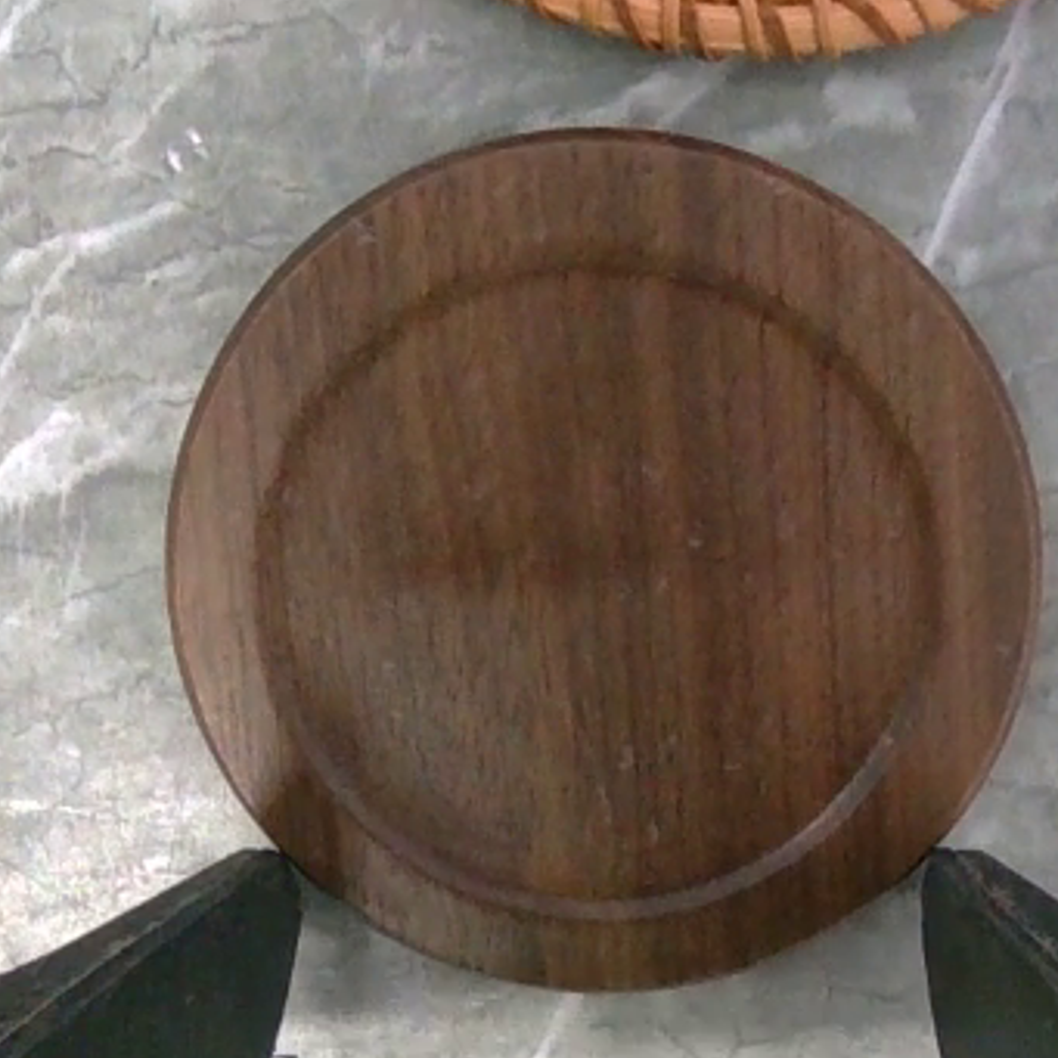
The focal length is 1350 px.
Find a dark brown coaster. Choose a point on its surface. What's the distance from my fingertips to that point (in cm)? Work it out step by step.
Where the fingertips would meet: pixel (605, 877), depth ≈ 14.9 cm
Dark brown coaster: pixel (609, 541), depth ≈ 13.7 cm
Ahead = object depth - fingertip depth = 13.7 - 14.9 = -1.2 cm
Right of the fingertips ≈ 0.1 cm
Down from the fingertips ≈ -3.6 cm
Total distance = sqrt(ahead^2 + right^2 + down^2) = sqrt((-1.2)^2 + 0.1^2 + (-3.6)^2) = 3.8 cm
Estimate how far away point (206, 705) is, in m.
0.14
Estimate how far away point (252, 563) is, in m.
0.14
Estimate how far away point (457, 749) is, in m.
0.14
